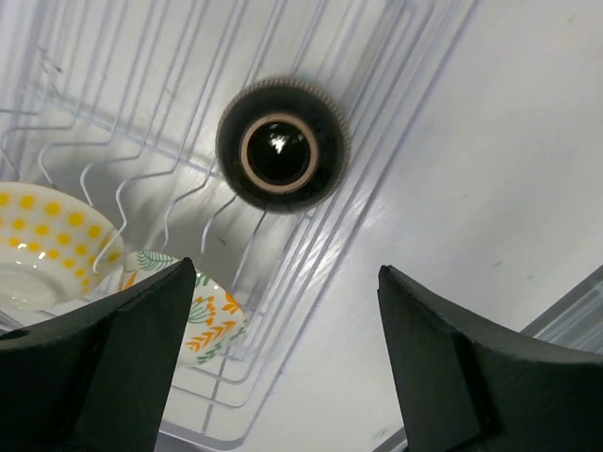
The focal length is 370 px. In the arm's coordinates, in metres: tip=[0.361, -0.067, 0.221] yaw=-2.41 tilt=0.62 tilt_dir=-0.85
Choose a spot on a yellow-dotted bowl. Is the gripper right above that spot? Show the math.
Yellow-dotted bowl: at (38, 247)
Where the gripper would land: (293, 205)
Offset right in the picture ≈ -0.182 m
Offset up in the picture ≈ -0.026 m
Picture right, in the arm's axes = (cos(yaw), sin(yaw)) = (cos(-2.41), sin(-2.41)) = (-0.744, -0.668)
Picture up, in the arm's axes = (-sin(yaw), cos(yaw)) = (0.668, -0.744)
Move = offset right * picture right + offset up * picture up = -0.182 * (-0.744, -0.668) + (-0.026) * (0.668, -0.744) = (0.118, 0.141) m
New position = tip + move = (0.361, -0.067) + (0.118, 0.141) = (0.479, 0.074) m
Distance to move = sqrt(0.118^2 + 0.141^2) = 0.184 m
Lined up (within 0.02 m)? 0.184 >= 0.02, so no
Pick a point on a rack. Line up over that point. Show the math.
Rack: at (113, 112)
Where the gripper would land: (293, 205)
Offset right in the picture ≈ -0.164 m
Offset up in the picture ≈ 0.070 m
Picture right, in the arm's axes = (cos(yaw), sin(yaw)) = (cos(-2.41), sin(-2.41)) = (-0.744, -0.668)
Picture up, in the arm's axes = (-sin(yaw), cos(yaw)) = (0.668, -0.744)
Move = offset right * picture right + offset up * picture up = -0.164 * (-0.744, -0.668) + 0.070 * (0.668, -0.744) = (0.169, 0.057) m
New position = tip + move = (0.361, -0.067) + (0.169, 0.057) = (0.530, -0.010) m
Distance to move = sqrt(0.169^2 + 0.057^2) = 0.178 m
Lined up before the move (within 0.02 m)? 0.178 >= 0.02, so no
